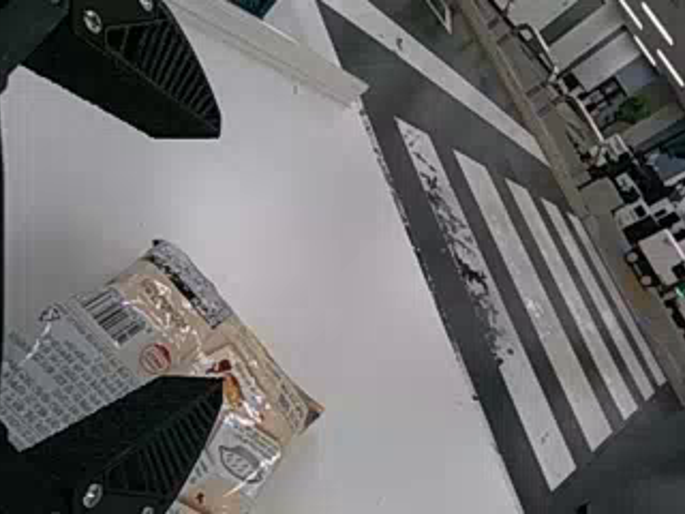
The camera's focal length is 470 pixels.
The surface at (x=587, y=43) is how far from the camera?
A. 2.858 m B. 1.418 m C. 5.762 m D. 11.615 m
D. 11.615 m
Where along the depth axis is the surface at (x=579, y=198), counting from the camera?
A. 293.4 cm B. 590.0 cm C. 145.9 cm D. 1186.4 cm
B. 590.0 cm
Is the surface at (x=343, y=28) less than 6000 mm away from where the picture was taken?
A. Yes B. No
A. Yes
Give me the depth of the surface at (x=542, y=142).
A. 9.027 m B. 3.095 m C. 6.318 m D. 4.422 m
C. 6.318 m
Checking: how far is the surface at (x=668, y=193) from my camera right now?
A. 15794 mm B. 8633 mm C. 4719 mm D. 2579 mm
B. 8633 mm
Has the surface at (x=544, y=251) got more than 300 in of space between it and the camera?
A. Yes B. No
B. No
